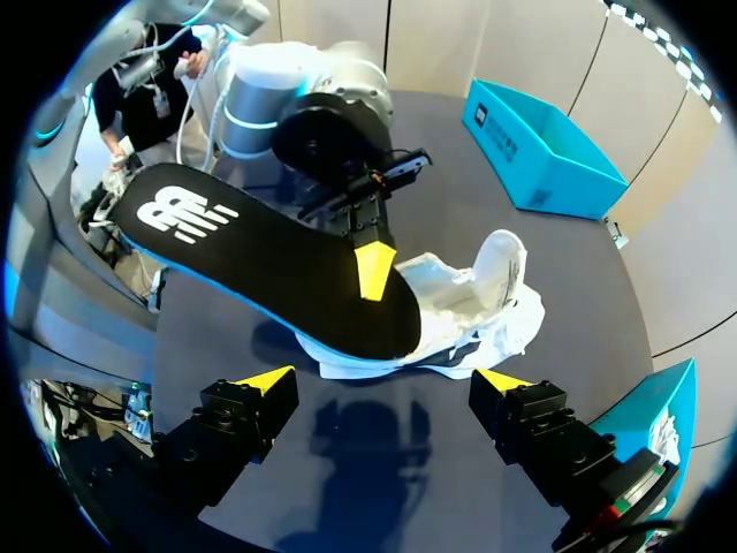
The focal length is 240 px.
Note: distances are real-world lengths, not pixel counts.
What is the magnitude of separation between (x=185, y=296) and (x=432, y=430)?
0.40m

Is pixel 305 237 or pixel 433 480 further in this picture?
pixel 433 480

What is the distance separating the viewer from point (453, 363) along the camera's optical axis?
235mm

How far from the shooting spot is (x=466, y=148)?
480 mm

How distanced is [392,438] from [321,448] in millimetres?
81

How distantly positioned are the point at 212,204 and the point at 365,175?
11.5 centimetres

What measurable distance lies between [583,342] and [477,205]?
304 mm

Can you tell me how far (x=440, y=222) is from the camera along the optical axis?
14.50 inches

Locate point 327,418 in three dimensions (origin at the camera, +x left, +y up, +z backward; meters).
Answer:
(0.065, -0.154, -0.239)

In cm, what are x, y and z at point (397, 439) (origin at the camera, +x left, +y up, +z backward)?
(-1.5, -17.7, -23.3)

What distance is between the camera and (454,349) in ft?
0.71

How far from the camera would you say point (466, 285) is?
212 millimetres

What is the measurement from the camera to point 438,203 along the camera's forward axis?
1.270ft

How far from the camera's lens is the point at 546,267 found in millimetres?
347

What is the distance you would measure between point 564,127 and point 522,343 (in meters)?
0.67

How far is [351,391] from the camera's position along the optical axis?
256 millimetres

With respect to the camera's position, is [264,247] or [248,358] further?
[248,358]

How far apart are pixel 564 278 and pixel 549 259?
44 millimetres

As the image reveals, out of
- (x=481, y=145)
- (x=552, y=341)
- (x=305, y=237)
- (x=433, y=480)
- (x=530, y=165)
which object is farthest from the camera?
(x=481, y=145)

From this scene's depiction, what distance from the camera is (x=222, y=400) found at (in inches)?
2.54

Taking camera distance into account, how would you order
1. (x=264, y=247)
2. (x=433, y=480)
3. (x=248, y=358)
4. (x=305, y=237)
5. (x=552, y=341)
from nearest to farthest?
(x=264, y=247) < (x=305, y=237) < (x=433, y=480) < (x=248, y=358) < (x=552, y=341)

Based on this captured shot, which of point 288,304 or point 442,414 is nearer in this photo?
point 288,304

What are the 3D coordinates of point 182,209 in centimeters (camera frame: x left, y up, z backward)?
(10.6, 3.9, -8.9)
